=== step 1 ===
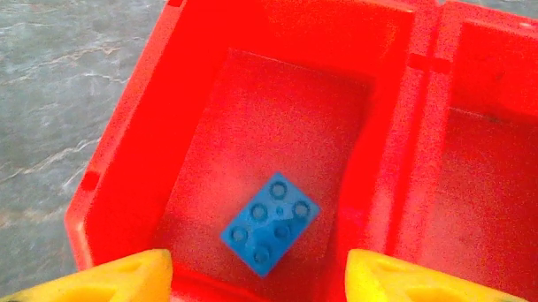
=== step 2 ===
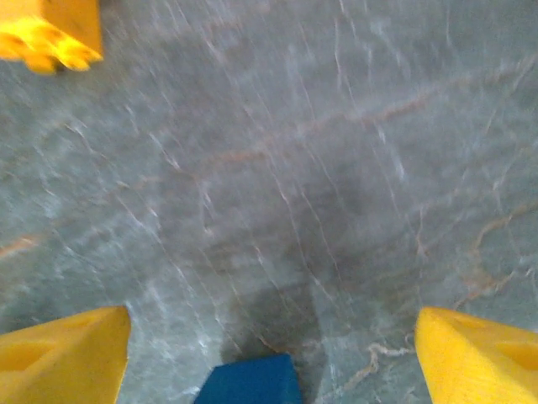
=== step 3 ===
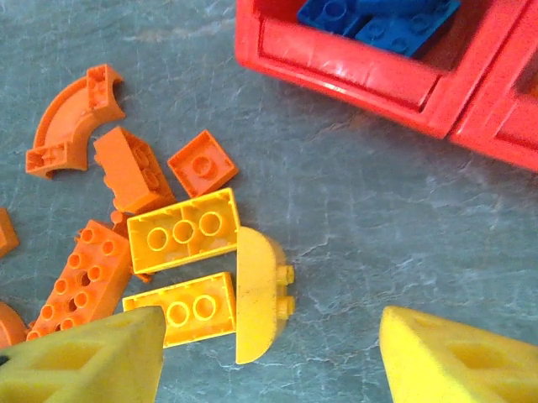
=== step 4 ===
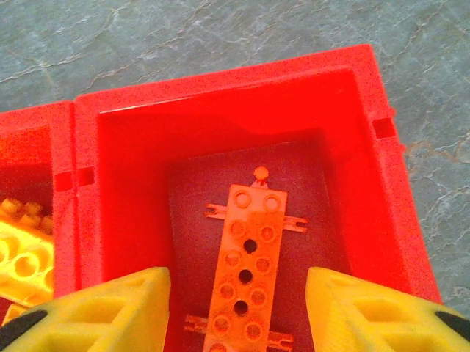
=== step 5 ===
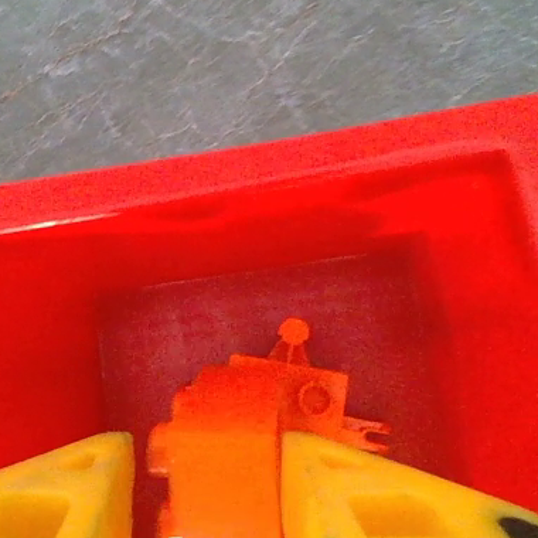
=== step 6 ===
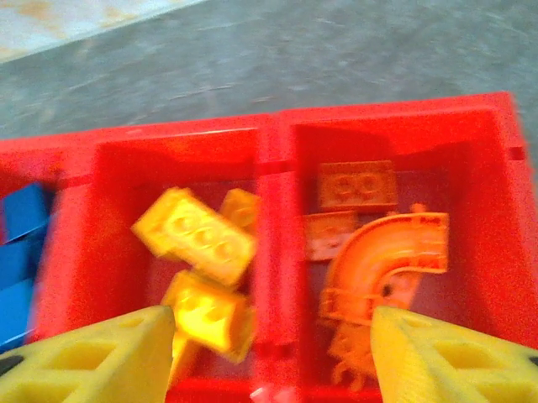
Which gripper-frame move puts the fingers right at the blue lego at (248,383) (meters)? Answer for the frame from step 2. left by 0.009 m; down by 0.033 m; forward by 0.004 m
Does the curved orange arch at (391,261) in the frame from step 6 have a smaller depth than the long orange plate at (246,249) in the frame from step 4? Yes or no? no
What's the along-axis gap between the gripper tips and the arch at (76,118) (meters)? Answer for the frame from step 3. roughly 0.156 m
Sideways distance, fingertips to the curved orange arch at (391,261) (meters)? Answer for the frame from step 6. right by 0.068 m
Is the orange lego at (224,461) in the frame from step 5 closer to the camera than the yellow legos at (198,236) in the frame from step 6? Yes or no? yes
